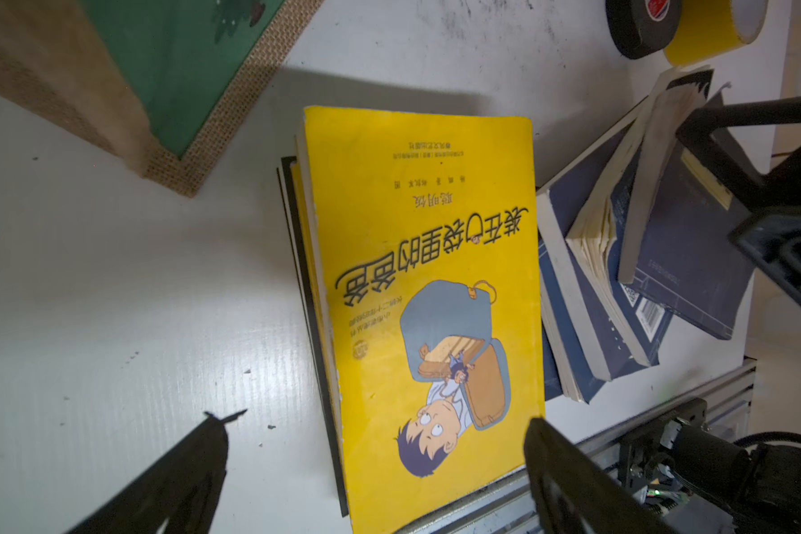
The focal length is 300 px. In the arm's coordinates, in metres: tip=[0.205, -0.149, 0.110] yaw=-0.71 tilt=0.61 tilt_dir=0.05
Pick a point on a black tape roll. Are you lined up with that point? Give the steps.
Black tape roll: pixel (642, 16)
Where the gripper would land, going straight down: (303, 341)
Error right in the image: about 0.288 m
Error up in the image: about 0.240 m
Image right, in the arm's axes = (cos(yaw), sin(yaw)) = (cos(-0.71), sin(-0.71)) = (0.758, -0.652)
Image up, in the arm's axes = (-sin(yaw), cos(yaw)) = (0.652, 0.758)
Move = error right * image right + error up * image up = 0.288 * (0.758, -0.652) + 0.240 * (0.652, 0.758) = (0.375, -0.006) m
New position = tip + move = (0.205, -0.149) + (0.375, -0.006) = (0.580, -0.155) m
Length of the move = sqrt(0.375^2 + (-0.006)^2) = 0.375 m
Lined up (within 0.02 m)? 0.375 >= 0.02, so no
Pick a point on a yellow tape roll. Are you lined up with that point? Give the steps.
Yellow tape roll: pixel (720, 20)
Where the gripper would land, going straight down: (303, 341)
Error right in the image: about 0.364 m
Error up in the image: about 0.243 m
Image right, in the arm's axes = (cos(yaw), sin(yaw)) = (cos(-0.71), sin(-0.71)) = (0.758, -0.652)
Image up, in the arm's axes = (-sin(yaw), cos(yaw)) = (0.652, 0.758)
Move = error right * image right + error up * image up = 0.364 * (0.758, -0.652) + 0.243 * (0.652, 0.758) = (0.434, -0.053) m
New position = tip + move = (0.205, -0.149) + (0.434, -0.053) = (0.639, -0.202) m
Length of the move = sqrt(0.434^2 + (-0.053)^2) = 0.437 m
Lined up (within 0.02 m)? 0.437 >= 0.02, so no
